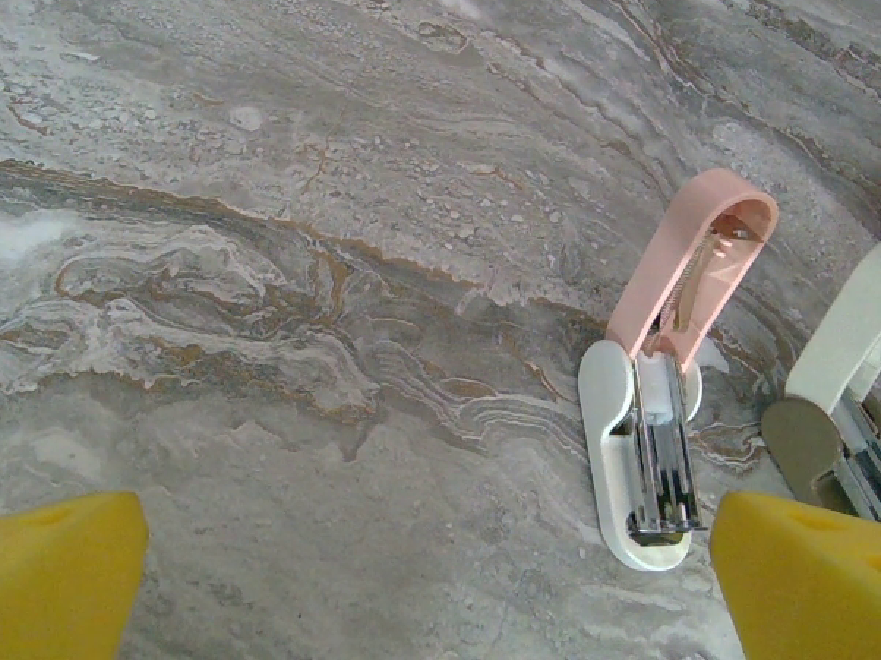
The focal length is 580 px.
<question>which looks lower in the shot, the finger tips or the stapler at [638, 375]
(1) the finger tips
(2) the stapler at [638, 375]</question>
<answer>(1)</answer>
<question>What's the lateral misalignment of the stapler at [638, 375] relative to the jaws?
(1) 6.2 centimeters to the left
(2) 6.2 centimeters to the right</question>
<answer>(2)</answer>
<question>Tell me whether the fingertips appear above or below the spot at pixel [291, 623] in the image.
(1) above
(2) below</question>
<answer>(1)</answer>
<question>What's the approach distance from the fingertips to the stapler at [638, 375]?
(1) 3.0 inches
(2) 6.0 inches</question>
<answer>(1)</answer>
